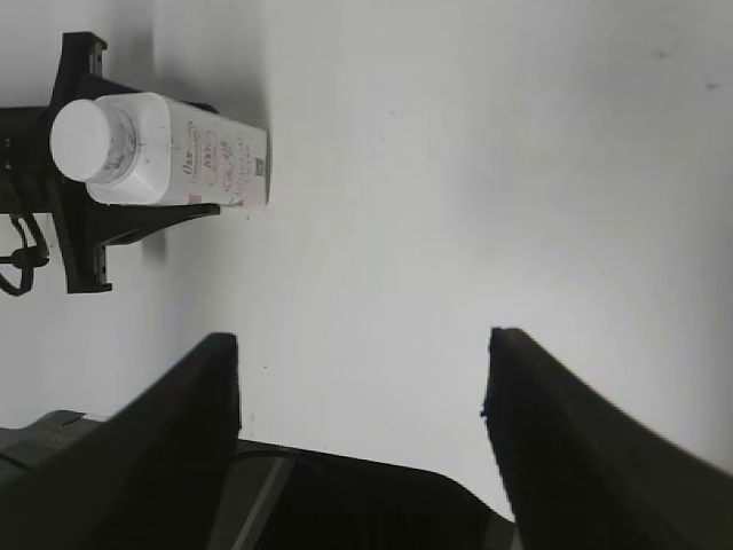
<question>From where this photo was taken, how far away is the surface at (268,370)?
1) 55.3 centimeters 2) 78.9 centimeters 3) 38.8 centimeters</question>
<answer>3)</answer>
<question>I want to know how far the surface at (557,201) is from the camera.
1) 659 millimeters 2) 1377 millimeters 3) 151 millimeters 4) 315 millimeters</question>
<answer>4)</answer>
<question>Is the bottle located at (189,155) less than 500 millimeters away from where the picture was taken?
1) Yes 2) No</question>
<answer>1)</answer>
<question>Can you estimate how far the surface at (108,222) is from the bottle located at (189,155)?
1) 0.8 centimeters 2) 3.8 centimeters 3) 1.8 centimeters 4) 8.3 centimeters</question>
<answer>4)</answer>
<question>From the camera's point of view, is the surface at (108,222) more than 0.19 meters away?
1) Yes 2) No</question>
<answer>1)</answer>
